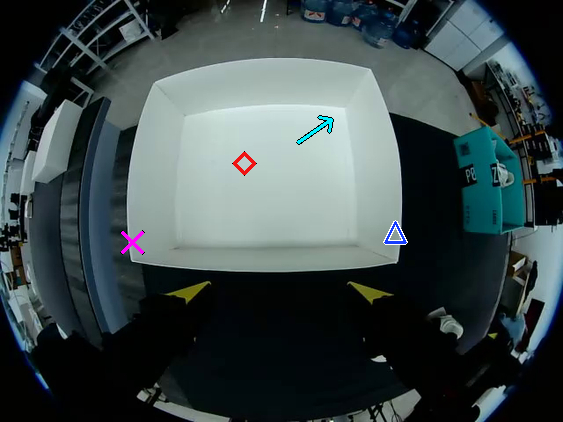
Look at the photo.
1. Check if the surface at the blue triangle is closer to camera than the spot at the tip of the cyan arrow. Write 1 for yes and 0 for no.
1
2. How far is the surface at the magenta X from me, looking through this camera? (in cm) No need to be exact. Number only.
21
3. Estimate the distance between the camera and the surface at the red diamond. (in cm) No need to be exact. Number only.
35
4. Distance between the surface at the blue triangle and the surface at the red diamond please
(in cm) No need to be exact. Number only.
29
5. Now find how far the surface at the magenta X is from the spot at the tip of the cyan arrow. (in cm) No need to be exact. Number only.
43
